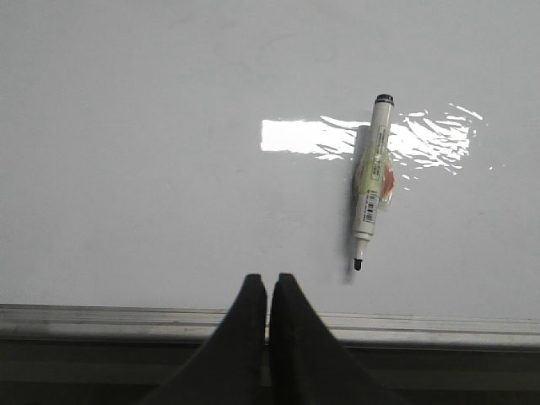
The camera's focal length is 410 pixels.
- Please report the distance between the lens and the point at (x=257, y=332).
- About 83 millimetres.
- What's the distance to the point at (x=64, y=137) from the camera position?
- About 316 millimetres.
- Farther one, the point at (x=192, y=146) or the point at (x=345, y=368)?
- The point at (x=192, y=146).
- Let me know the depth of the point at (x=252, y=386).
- About 66 millimetres.
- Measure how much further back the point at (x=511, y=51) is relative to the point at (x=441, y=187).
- About 56 millimetres.
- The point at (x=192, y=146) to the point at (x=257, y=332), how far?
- About 256 millimetres.
